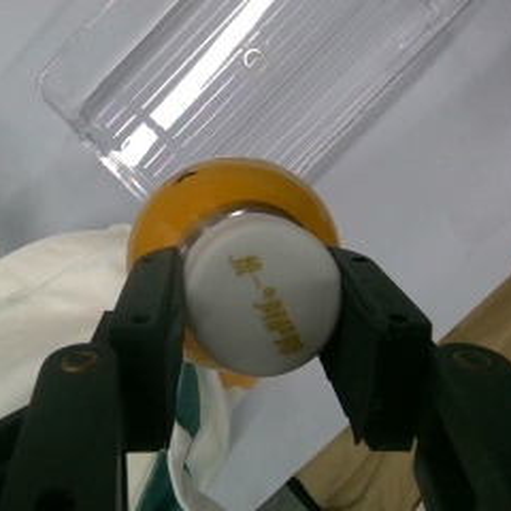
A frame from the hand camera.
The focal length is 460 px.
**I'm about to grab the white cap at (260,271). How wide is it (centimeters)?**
3.0 centimetres

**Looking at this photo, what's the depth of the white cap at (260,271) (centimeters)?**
9.0 centimetres

